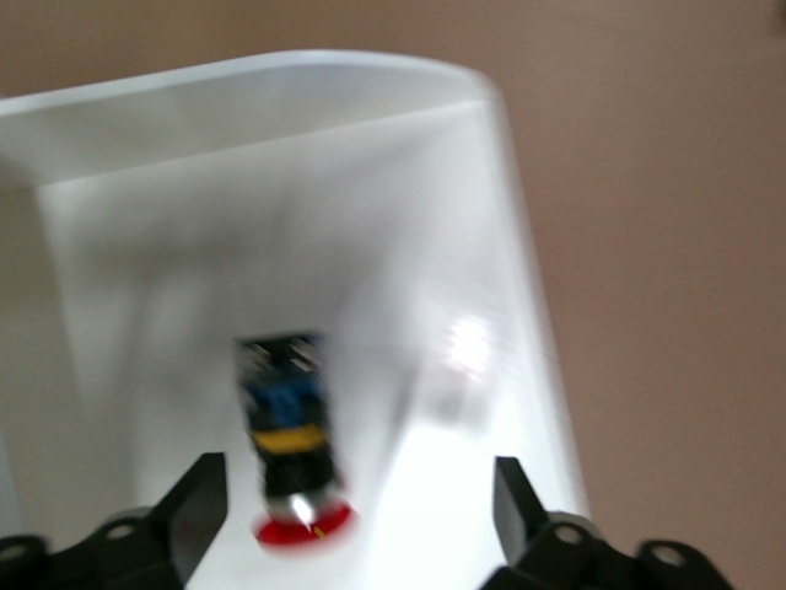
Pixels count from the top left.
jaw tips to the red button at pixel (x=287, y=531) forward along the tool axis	1 inch
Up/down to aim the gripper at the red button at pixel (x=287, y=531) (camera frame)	down
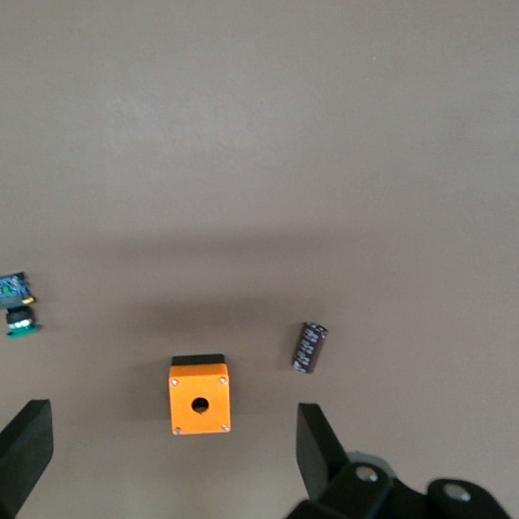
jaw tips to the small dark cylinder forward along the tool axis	14 inches
